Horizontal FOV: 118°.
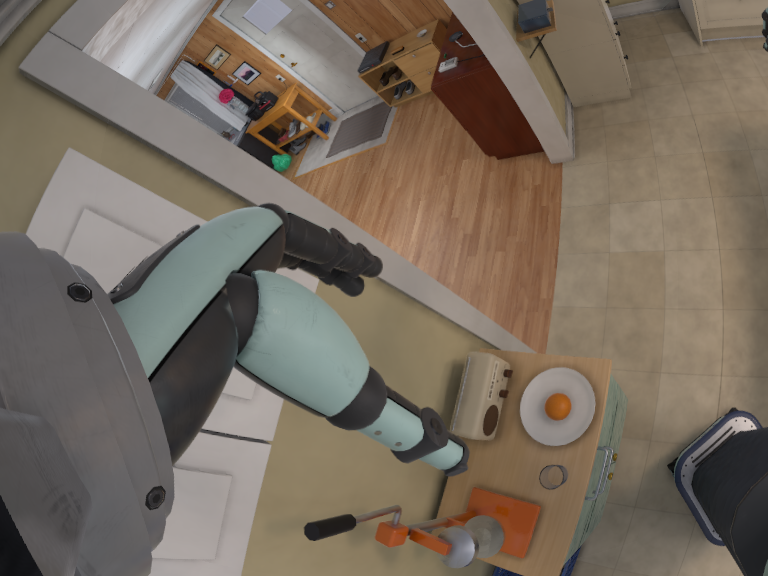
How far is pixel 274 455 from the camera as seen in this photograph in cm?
60.4

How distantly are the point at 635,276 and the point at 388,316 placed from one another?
4.767 feet

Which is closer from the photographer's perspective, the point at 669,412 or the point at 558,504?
the point at 558,504

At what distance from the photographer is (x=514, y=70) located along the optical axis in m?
1.55

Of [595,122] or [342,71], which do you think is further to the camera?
[342,71]

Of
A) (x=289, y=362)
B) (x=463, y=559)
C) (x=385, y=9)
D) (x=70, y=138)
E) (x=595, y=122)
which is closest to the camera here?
(x=289, y=362)

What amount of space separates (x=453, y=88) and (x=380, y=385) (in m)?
2.21

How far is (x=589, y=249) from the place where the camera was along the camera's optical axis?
5.875 ft

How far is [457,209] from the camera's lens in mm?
2535

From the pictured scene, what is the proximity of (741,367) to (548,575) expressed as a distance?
126.9cm

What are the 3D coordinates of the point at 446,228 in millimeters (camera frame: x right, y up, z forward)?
(432, 411, 2538)

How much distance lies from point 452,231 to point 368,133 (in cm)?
190.7

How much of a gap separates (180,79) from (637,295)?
5177 millimetres

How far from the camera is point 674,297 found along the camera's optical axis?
1397 mm

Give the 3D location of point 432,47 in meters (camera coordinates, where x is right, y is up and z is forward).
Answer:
(0.410, 2.032, 2.694)

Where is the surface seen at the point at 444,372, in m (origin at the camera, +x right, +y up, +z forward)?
(0.163, -0.228, 0.982)

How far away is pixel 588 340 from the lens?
163.4 centimetres

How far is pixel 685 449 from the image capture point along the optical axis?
41.59 inches

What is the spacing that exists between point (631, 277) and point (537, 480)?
4.178 ft

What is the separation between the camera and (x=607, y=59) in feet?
5.50

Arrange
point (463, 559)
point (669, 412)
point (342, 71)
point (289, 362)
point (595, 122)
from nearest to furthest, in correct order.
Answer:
1. point (289, 362)
2. point (463, 559)
3. point (669, 412)
4. point (595, 122)
5. point (342, 71)

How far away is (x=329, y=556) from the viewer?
26.83 inches

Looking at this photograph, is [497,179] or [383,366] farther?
[497,179]
